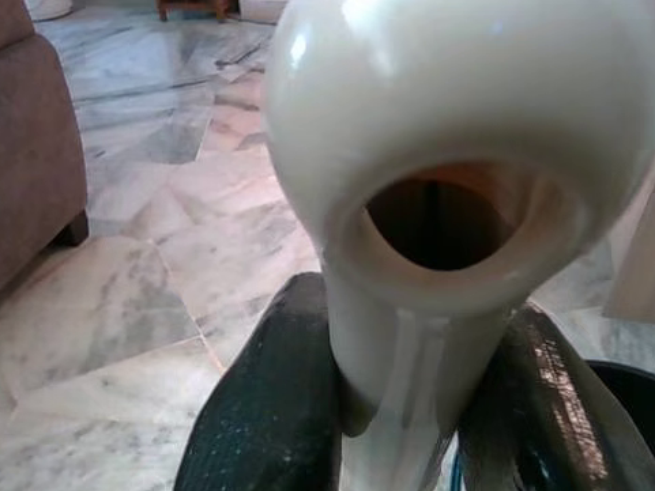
### Which is more close to camera, point x=490, y=385 or point x=595, y=357?
Point x=490, y=385.

### How far from the camera would you say point x=548, y=393 is?
6.4 centimeters, roughly.

### Give me the range from the camera to point x=273, y=235.
Close to 126.0 centimeters.

### Depth to point x=647, y=332, please.
It's roughly 96.6 centimeters from the lens.

### Give me the depth of point x=155, y=325.
The depth is 106.4 centimeters.

### What's the depth of point x=244, y=283 in this frame?
Close to 114.1 centimeters.

### Quick check: how far is point x=548, y=393 from point x=595, y=357?
Straight line: 98.4 centimeters.

